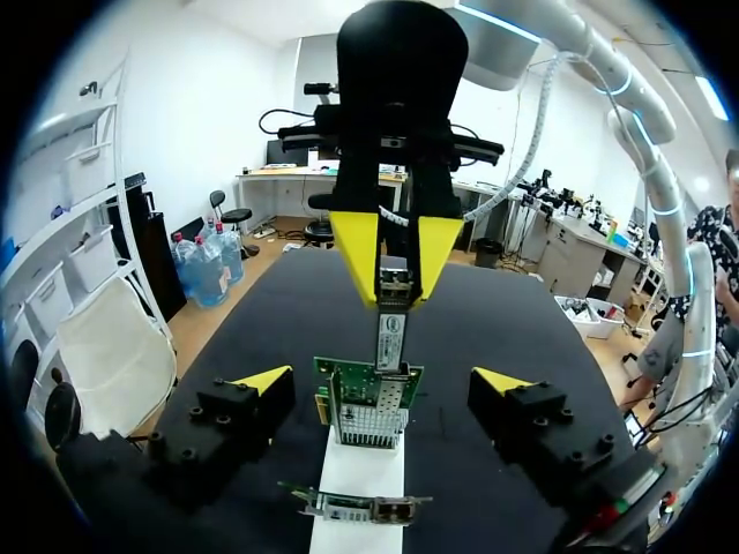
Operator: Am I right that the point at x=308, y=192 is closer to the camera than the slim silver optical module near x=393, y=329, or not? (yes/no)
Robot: No.
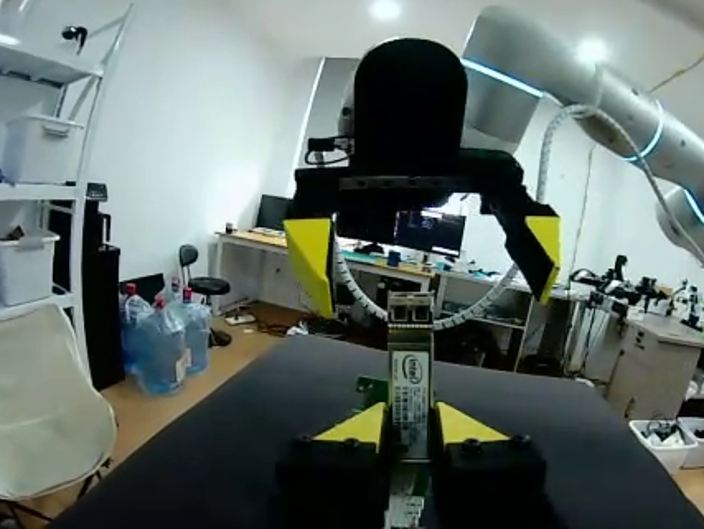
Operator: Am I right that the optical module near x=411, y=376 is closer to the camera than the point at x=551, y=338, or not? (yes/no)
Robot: Yes.
